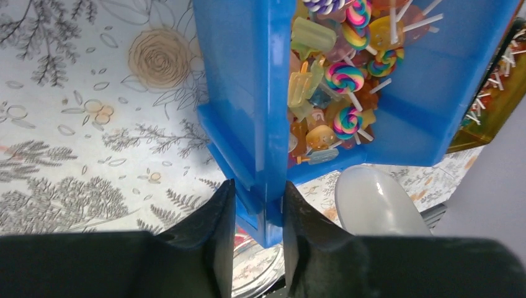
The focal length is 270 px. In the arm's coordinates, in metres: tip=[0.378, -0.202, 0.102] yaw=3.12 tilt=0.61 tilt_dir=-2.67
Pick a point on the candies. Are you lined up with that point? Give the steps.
Candies: pixel (338, 77)
Where the gripper would land if lowered straight down: (202, 121)
Gap right in the picture: about 0.080 m
Gap up in the picture: about 0.040 m
Picture right, in the arm's axes = (cos(yaw), sin(yaw)) = (cos(3.12), sin(3.12)) = (-1.000, 0.022)
Picture up, in the arm's axes = (-sin(yaw), cos(yaw)) = (-0.022, -1.000)
Move = gap right * picture right + gap up * picture up = 0.080 * (-1.000, 0.022) + 0.040 * (-0.022, -1.000) = (-0.081, -0.038) m
Goal = tip + move = (0.378, -0.202) + (-0.081, -0.038) = (0.297, -0.240) m
Length of the move = sqrt((-0.081)^2 + (-0.038)^2) = 0.089 m
Lined up (within 0.02 m)? 0.089 >= 0.02, so no
